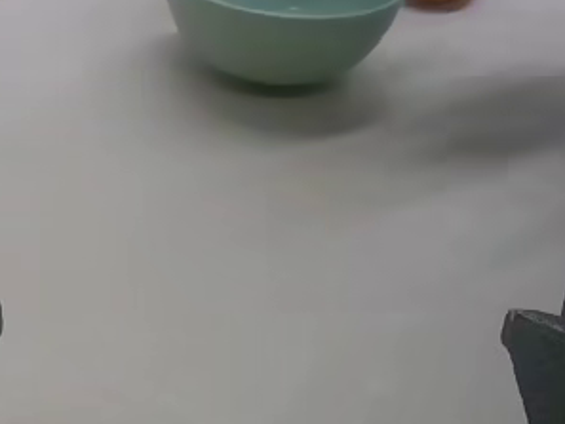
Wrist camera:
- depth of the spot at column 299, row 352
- About 27.4 centimeters from the camera.
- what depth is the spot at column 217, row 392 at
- I'd say 25.6 centimeters.
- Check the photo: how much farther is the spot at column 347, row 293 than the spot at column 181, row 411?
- Just about 5.3 centimeters.
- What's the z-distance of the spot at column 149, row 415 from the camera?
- Around 24.4 centimeters.
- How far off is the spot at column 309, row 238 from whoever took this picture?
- Approximately 32.2 centimeters.
